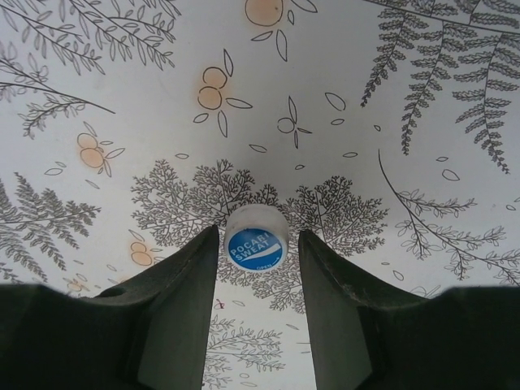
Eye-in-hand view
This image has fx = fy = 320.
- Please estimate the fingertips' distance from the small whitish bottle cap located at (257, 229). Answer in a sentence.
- The small whitish bottle cap located at (257, 229) sits 1.7cm from the gripper's fingertips.
